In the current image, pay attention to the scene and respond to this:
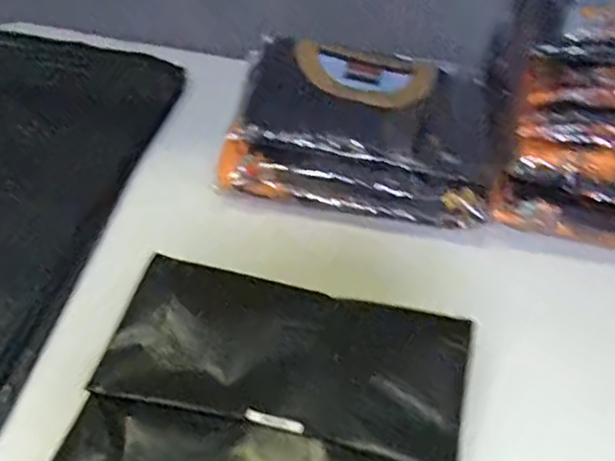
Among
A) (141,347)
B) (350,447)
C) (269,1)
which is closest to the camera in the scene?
(350,447)

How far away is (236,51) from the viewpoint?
863 millimetres

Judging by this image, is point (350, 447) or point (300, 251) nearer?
point (350, 447)

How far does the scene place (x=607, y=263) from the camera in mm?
591

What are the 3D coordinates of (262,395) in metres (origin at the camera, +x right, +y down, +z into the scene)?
(-0.034, 0.123, 0.466)

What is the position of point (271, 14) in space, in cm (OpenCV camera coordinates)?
(-4.8, -29.0, 83.9)

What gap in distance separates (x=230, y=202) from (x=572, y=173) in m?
0.311

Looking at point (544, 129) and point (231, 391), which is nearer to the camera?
point (231, 391)

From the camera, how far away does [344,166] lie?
23.51 inches

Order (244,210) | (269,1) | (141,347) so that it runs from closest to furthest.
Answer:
(141,347) → (244,210) → (269,1)

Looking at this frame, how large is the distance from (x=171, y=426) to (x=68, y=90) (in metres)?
0.404

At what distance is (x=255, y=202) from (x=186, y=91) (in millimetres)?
204

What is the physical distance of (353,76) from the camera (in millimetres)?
652

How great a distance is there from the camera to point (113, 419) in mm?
459

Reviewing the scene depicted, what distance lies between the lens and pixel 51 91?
2.183 feet

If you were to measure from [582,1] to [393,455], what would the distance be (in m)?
0.382

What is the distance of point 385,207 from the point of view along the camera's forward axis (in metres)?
0.605

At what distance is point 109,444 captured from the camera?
44.7 centimetres

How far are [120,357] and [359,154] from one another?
11.01 inches

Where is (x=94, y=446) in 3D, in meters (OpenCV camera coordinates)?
(-0.152, 0.155, 0.448)

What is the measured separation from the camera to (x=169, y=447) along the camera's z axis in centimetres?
44.4

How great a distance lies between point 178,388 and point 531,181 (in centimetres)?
35.0

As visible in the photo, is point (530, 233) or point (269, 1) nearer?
point (530, 233)
